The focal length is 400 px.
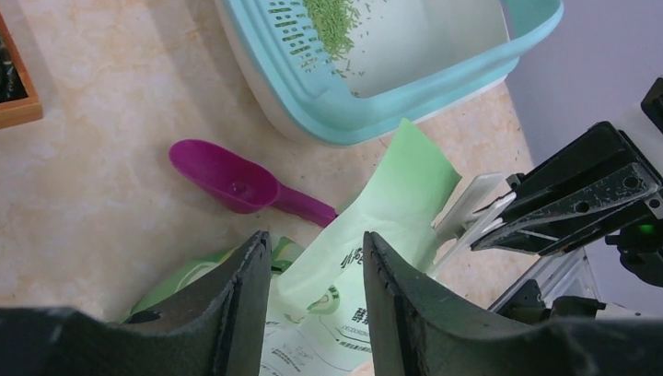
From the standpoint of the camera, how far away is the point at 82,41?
0.38 m

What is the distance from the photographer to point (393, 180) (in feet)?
0.71

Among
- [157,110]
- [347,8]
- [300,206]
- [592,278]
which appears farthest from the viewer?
[592,278]

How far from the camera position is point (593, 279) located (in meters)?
0.89

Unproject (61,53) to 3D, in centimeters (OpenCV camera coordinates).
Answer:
(-26.0, -12.9, 37.0)

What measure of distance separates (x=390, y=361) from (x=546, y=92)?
87.0cm

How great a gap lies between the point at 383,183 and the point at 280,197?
25.5 centimetres

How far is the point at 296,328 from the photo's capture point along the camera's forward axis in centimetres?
29.7

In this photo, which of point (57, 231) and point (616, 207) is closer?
point (616, 207)

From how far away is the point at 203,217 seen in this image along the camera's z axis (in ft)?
1.40

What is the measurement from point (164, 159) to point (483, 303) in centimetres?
55.6

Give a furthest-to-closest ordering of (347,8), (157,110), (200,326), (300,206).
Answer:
(347,8)
(300,206)
(157,110)
(200,326)

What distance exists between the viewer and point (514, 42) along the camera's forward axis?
503 millimetres

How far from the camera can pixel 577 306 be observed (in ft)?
2.00

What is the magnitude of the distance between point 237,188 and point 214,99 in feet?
0.35

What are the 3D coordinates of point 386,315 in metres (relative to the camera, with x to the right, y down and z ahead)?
(0.013, 0.031, 0.096)

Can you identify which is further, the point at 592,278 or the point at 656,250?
the point at 592,278

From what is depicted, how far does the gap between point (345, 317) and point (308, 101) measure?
205 mm

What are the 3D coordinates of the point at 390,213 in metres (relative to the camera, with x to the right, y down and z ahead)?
(0.033, 0.014, 0.225)

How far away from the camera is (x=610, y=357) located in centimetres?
3.2

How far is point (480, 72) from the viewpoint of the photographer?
19.66 inches

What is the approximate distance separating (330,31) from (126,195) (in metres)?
0.34

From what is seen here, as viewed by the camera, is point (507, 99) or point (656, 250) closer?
point (656, 250)
